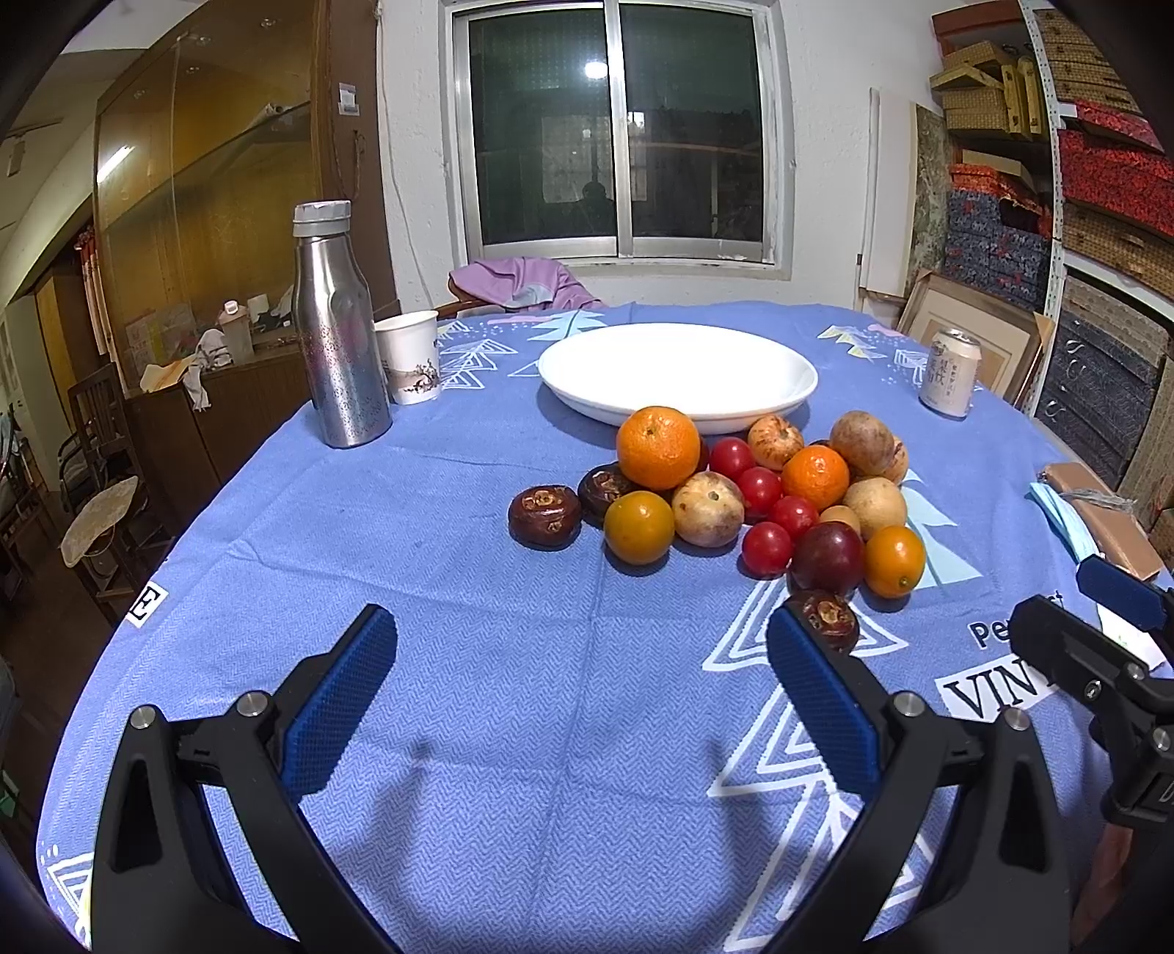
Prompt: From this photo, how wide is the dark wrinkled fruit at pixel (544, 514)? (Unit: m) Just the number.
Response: 0.041

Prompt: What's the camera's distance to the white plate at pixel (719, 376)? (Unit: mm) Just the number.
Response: 430

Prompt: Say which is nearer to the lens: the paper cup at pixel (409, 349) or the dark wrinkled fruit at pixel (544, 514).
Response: dark wrinkled fruit

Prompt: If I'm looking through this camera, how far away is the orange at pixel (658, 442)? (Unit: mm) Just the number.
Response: 234

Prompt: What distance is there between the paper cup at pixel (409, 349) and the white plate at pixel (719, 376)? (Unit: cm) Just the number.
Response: 30.6

